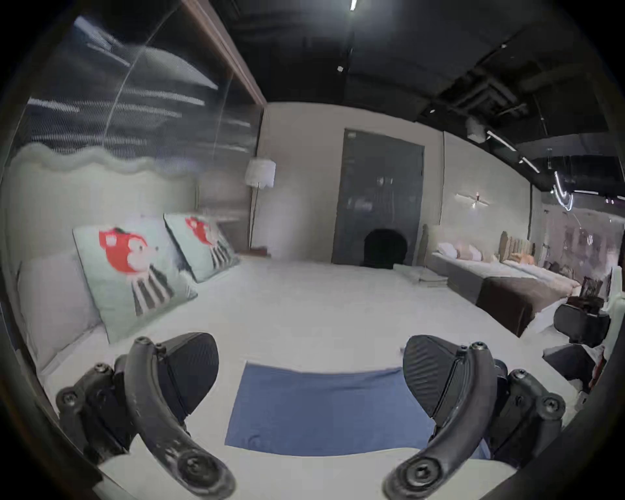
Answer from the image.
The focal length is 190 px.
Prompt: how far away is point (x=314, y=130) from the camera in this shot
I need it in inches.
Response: 102.1in.

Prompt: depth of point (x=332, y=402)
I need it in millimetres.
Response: 299mm.

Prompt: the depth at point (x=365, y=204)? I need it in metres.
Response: 2.811m.

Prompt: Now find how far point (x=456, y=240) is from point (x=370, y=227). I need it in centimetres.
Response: 160.6cm.

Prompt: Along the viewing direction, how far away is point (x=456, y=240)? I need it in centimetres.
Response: 260.6cm.

